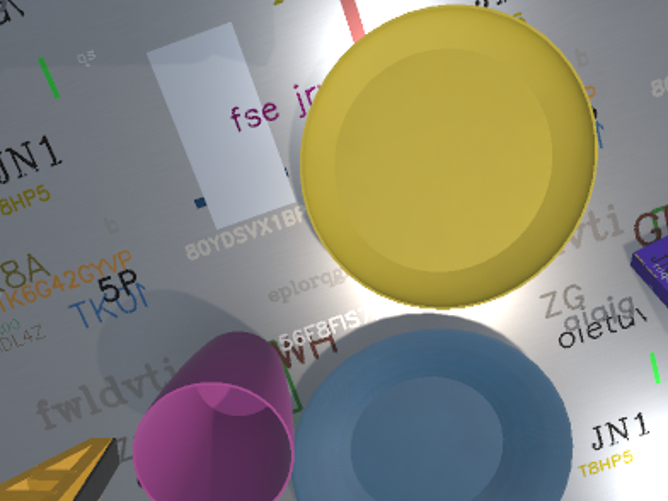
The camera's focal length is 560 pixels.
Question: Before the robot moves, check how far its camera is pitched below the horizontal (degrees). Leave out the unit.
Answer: 79

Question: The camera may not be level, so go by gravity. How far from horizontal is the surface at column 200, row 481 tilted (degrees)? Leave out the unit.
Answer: 86

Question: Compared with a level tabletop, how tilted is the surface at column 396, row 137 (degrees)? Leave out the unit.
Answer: 0

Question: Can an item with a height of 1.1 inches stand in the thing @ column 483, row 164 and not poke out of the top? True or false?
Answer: False

